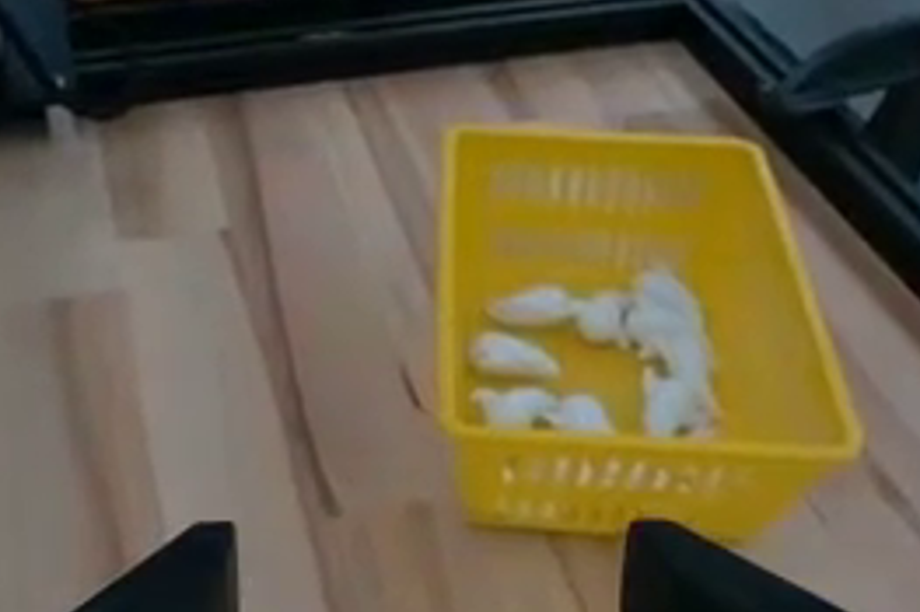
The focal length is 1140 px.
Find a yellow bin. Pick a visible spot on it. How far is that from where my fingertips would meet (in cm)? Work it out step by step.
Where the fingertips would meet: pixel (429, 565), depth ≈ 10.9 cm
Yellow bin: pixel (575, 208), depth ≈ 41.9 cm
Ahead = object depth − fingertip depth = 41.9 − 10.9 = 31.0 cm
Right of the fingertips ≈ 8.4 cm
Down from the fingertips ≈ -7.9 cm
Distance = √(ahead² + right² + down²) = √(31.0² + 8.4² + (-7.9)²) = 33.1 cm
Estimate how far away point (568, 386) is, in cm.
38.9
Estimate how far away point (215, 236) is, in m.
0.457
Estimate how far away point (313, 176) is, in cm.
48.7
